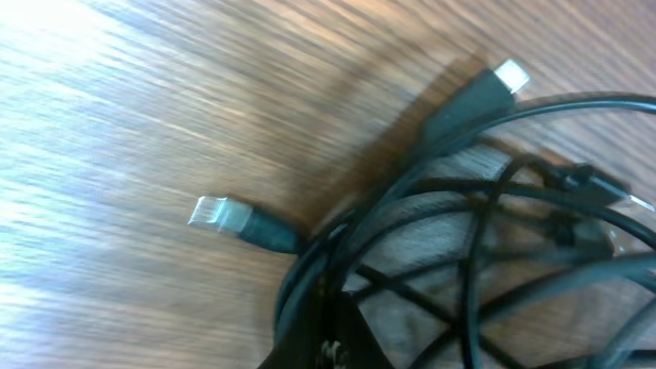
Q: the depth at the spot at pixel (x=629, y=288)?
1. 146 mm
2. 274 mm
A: 1
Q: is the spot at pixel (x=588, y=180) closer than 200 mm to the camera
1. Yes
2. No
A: 1
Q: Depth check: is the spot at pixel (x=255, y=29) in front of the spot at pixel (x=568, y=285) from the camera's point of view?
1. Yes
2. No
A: 1
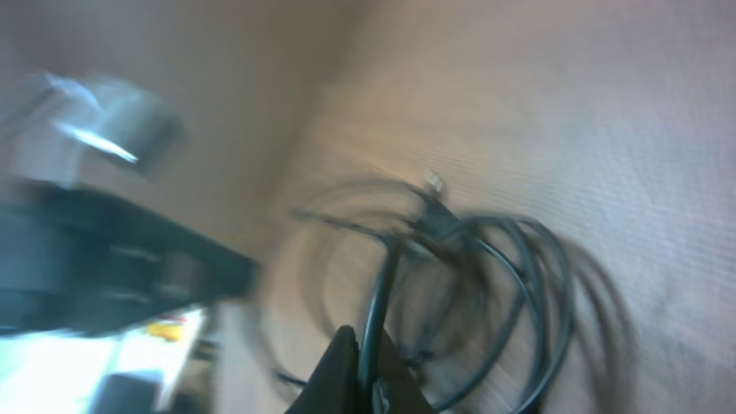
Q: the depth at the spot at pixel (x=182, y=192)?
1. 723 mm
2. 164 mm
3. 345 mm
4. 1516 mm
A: 1
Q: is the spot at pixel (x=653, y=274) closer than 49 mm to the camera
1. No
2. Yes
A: 1
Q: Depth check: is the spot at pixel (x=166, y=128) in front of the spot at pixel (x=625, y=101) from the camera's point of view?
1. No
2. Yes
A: 1
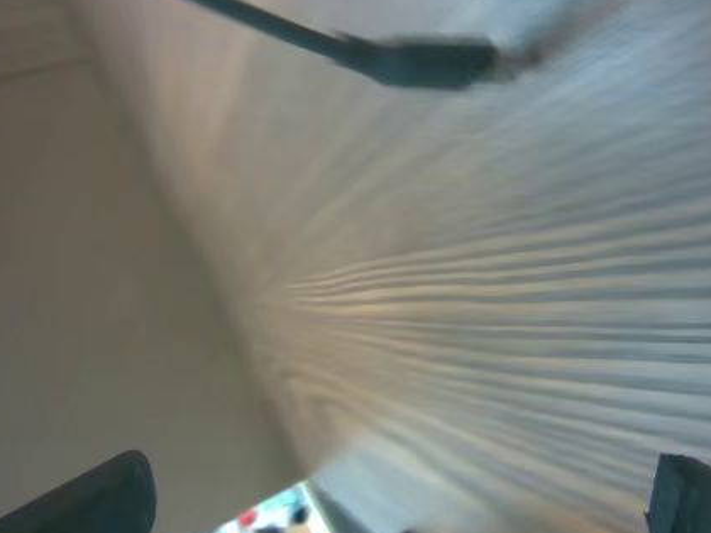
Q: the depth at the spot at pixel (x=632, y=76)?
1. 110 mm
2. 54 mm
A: 1
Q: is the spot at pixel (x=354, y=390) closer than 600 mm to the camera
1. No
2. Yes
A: 2
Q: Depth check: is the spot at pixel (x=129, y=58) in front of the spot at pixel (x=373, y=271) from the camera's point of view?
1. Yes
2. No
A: 2
